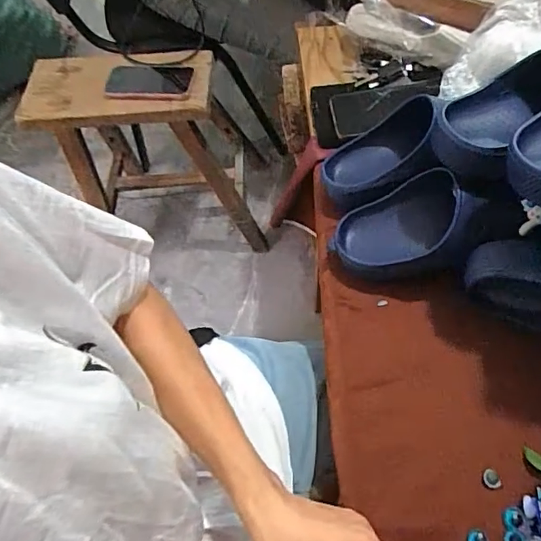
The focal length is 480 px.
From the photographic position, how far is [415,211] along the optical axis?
515 millimetres

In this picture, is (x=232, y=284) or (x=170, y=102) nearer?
(x=170, y=102)

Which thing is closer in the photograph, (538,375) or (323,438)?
(538,375)

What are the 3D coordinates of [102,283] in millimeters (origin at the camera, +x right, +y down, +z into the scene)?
(-118, 5, 386)

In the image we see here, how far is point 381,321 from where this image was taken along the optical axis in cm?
54.8

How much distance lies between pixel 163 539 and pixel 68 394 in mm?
152

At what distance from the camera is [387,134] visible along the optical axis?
57.4cm

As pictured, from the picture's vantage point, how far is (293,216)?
2.456ft

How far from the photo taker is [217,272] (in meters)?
1.358

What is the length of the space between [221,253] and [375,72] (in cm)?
80.2

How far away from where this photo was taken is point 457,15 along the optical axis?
1.931 feet

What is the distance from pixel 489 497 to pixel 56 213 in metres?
0.451

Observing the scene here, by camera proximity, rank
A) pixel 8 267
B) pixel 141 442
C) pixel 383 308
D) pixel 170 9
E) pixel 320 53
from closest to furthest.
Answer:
pixel 8 267 < pixel 141 442 < pixel 383 308 < pixel 320 53 < pixel 170 9

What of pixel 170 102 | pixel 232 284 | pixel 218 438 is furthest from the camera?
pixel 232 284

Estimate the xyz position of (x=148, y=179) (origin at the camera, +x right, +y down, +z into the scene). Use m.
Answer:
(-0.300, -0.247, 1.299)

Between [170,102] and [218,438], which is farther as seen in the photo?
[170,102]

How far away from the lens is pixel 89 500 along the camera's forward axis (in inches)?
11.35

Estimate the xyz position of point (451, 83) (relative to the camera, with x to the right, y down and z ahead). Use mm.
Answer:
(217, -224, 518)

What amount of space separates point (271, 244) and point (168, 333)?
0.999 metres

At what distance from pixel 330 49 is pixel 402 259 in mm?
425

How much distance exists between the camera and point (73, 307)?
327mm

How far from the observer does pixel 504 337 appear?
1.610ft

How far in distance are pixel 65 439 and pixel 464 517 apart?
0.379 metres
